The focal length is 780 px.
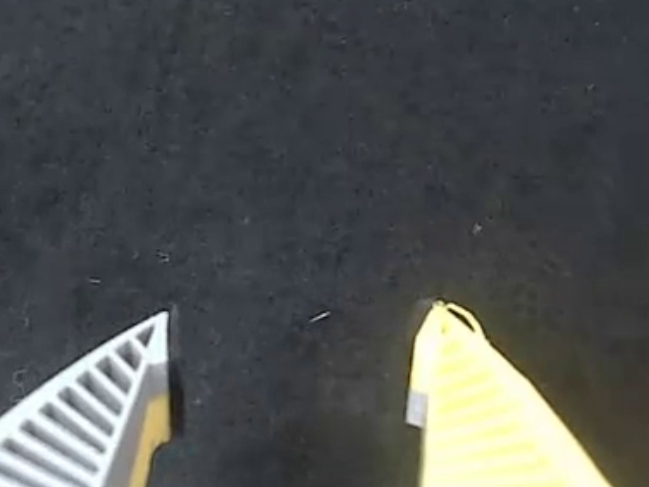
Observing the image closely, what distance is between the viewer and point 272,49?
17.4cm

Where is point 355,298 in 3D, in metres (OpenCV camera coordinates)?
(0.006, 0.011, 0.161)

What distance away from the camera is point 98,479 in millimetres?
91

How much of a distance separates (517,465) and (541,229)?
0.080m

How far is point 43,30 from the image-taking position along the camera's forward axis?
0.550 feet

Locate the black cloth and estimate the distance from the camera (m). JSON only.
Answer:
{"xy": [202, 14], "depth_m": 0.174}

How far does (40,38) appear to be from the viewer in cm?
16.7

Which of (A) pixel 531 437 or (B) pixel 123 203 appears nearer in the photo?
(A) pixel 531 437

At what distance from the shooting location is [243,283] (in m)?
0.159

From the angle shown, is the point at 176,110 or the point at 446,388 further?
the point at 176,110

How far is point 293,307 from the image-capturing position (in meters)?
0.159

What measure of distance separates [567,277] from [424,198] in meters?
0.033

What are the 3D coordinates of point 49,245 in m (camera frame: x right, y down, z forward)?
(-0.056, 0.000, 0.155)

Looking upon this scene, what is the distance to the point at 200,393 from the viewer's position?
152 millimetres

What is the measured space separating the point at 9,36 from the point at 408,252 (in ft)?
0.326

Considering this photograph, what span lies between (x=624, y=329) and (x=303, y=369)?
0.215 feet

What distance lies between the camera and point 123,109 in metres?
0.165

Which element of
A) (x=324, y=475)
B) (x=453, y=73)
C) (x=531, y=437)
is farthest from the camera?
(x=453, y=73)
